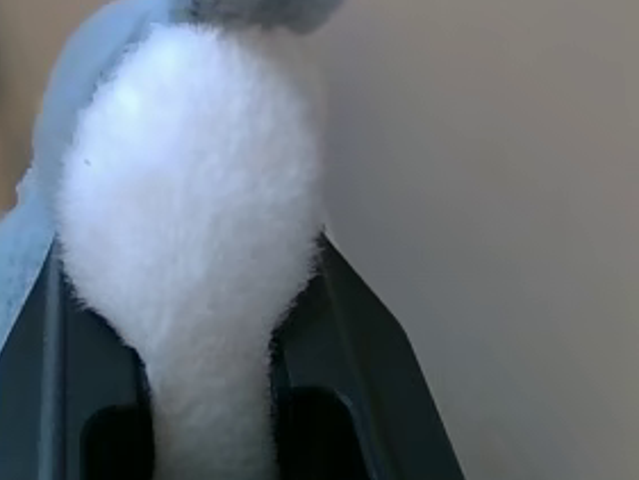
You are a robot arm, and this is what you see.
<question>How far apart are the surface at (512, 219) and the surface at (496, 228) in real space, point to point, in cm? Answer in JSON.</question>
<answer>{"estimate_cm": 0.4}</answer>
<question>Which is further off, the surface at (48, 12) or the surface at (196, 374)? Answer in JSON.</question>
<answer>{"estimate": "surface at (48, 12)"}</answer>
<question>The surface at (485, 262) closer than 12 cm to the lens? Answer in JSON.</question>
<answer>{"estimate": false}</answer>
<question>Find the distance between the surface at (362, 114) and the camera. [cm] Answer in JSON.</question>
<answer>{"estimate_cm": 19.6}</answer>
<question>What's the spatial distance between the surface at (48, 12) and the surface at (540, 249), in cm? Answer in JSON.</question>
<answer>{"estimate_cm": 11.8}</answer>
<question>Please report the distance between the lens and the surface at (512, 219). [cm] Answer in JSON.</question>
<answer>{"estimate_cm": 20.4}</answer>
